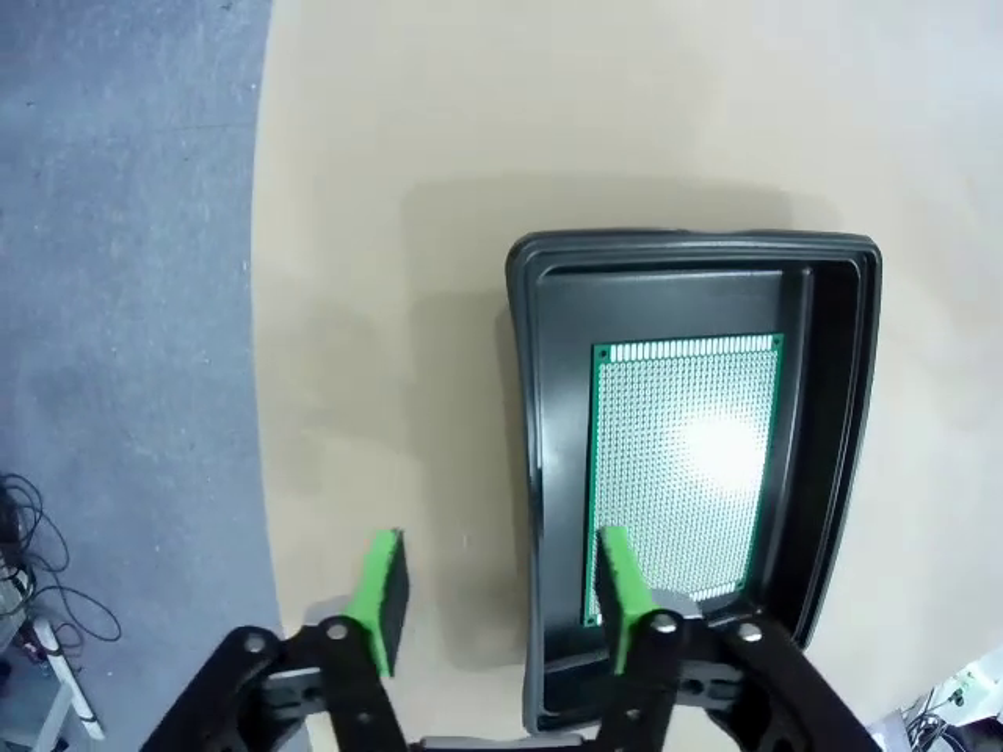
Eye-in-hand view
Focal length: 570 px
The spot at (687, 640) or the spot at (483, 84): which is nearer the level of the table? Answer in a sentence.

Of the spot at (687, 640) and the spot at (483, 84), the spot at (483, 84) is lower.

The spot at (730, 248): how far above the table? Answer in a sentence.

Relative to the table, the height of the spot at (730, 248) is 3.0 cm.

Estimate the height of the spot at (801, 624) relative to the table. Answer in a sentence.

The spot at (801, 624) is 2.8 cm above the table.

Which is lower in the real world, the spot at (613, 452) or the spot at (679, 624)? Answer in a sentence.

Of the spot at (613, 452) and the spot at (679, 624), the spot at (613, 452) is lower.

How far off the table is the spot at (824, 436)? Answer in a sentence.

Relative to the table, the height of the spot at (824, 436) is 1.7 cm.

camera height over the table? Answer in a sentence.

The camera is 17.2 cm above the table.

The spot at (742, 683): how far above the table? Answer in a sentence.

Measured up from the table, the spot at (742, 683) is at 11.4 cm.

